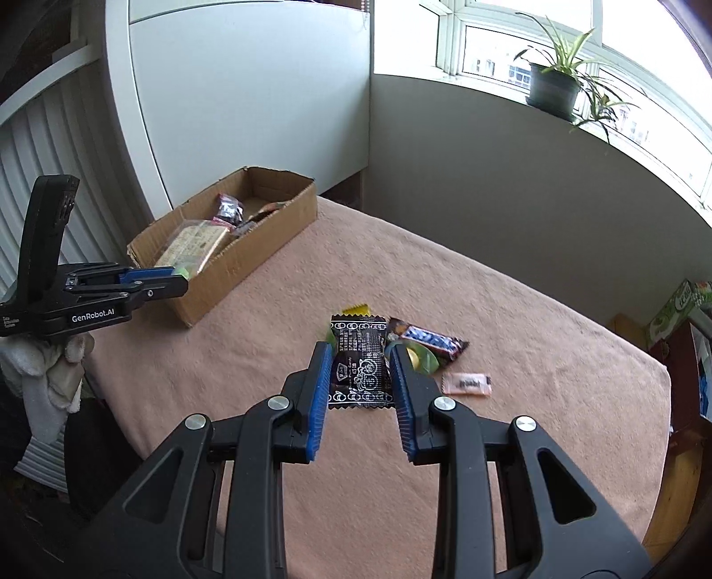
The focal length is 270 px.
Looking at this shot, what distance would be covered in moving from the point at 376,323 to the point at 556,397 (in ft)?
0.783

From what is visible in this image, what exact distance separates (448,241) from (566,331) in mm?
612

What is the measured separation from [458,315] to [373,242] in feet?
0.502

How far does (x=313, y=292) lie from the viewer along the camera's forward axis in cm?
31.3

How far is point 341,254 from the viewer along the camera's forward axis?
13.94 inches

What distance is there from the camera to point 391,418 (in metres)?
0.214

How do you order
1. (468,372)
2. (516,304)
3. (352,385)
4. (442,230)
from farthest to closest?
(442,230) > (516,304) > (468,372) > (352,385)

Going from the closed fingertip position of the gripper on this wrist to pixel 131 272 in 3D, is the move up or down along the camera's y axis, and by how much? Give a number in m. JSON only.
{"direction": "up", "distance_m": 0.044}

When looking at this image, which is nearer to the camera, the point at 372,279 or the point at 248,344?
the point at 248,344

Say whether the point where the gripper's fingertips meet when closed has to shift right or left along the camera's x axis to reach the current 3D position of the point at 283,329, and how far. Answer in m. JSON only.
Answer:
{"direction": "left", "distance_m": 0.078}

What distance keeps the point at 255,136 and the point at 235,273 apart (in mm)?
327

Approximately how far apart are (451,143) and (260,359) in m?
0.690

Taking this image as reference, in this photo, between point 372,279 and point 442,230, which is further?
point 442,230

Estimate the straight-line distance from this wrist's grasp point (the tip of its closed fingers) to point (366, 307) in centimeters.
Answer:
15.8

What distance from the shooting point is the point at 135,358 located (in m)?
0.235

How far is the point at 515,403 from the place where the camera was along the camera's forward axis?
215 mm

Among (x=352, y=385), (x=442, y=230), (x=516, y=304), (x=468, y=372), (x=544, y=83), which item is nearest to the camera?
(x=352, y=385)

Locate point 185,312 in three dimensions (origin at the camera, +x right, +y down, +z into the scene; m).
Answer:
(-0.186, 0.034, 0.255)

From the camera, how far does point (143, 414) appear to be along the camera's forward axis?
0.631 feet

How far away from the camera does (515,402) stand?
0.707 ft

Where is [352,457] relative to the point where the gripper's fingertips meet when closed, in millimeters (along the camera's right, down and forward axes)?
(-5, 106, 60)

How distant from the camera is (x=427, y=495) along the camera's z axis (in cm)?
16.4

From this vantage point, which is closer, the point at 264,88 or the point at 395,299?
the point at 395,299

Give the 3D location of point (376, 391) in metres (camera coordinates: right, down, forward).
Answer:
(0.008, 0.046, 0.108)

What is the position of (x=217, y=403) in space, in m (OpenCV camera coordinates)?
(-0.131, 0.114, 0.215)

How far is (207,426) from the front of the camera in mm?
60

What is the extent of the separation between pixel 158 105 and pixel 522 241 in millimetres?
896
